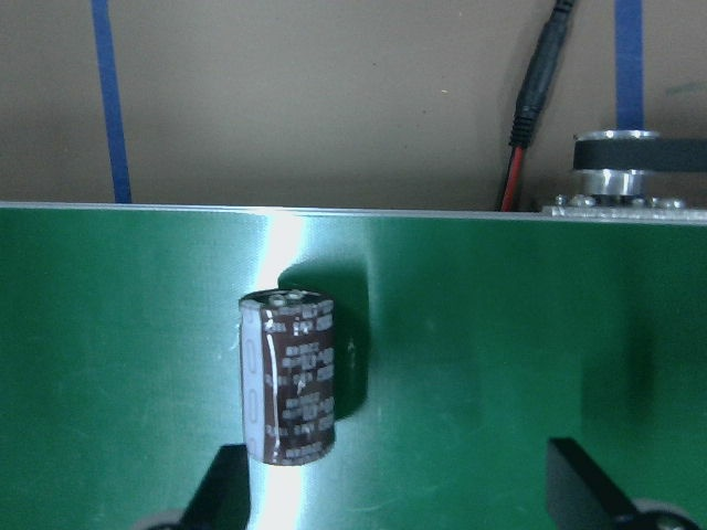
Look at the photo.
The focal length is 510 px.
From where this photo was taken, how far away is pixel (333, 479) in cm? 19 cm
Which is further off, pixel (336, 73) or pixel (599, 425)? pixel (336, 73)
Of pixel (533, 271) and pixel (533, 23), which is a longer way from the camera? pixel (533, 23)
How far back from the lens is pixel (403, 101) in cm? 23 cm
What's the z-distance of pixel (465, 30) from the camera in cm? 22 cm
